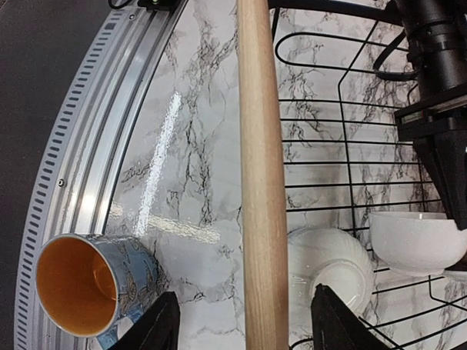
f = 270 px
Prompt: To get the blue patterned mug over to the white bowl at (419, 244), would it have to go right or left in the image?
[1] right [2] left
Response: 1

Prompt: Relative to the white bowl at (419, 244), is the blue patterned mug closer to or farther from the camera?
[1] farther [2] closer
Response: 1

